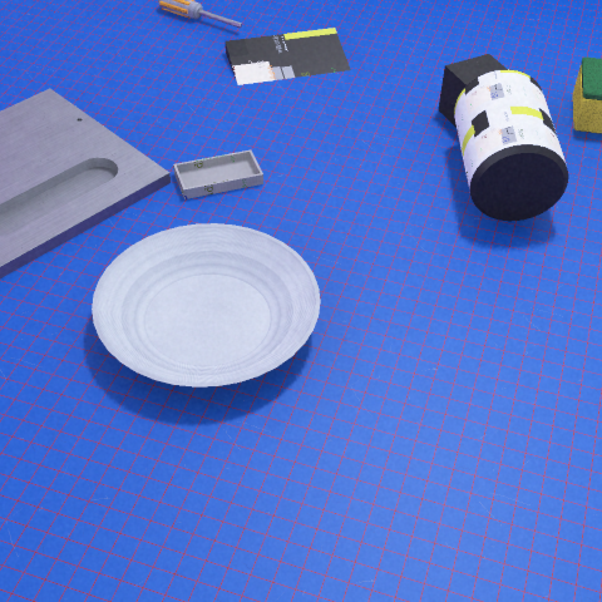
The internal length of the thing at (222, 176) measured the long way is 6.3 cm.
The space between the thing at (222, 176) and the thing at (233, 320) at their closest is 6.1 cm.
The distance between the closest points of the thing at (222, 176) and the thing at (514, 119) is 16.1 cm.
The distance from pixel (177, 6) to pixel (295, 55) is 14.4 cm.
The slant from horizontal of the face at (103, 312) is 34 degrees.
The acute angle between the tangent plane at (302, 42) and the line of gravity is 77 degrees.
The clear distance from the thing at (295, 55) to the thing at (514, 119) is 14.1 cm.
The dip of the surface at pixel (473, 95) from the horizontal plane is 49 degrees.
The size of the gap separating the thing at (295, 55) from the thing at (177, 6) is 3.0 cm.
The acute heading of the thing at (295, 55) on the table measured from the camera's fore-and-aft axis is 74 degrees.
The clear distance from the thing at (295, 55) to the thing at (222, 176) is 11.3 cm.
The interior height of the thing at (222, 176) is 0.8 cm.
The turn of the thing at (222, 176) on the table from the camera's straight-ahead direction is 70 degrees.
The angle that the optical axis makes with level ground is 46 degrees.
